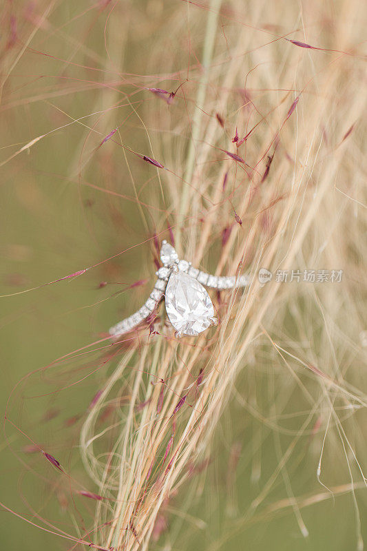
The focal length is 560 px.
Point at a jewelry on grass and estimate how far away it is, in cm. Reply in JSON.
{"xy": [181, 295], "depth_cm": 7.6}
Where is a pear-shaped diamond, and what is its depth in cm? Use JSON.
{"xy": [188, 304], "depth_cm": 7.6}
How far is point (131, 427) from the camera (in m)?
0.08
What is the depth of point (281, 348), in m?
0.09
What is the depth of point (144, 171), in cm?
7.9
